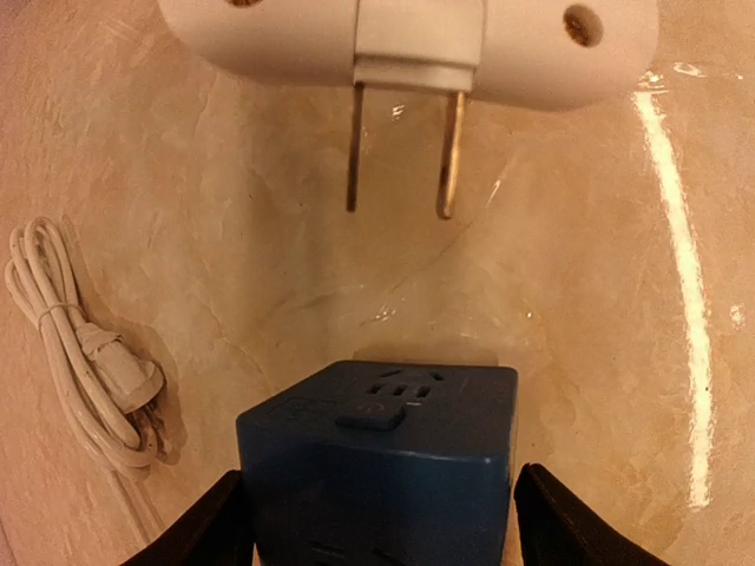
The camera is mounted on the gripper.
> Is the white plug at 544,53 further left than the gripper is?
No
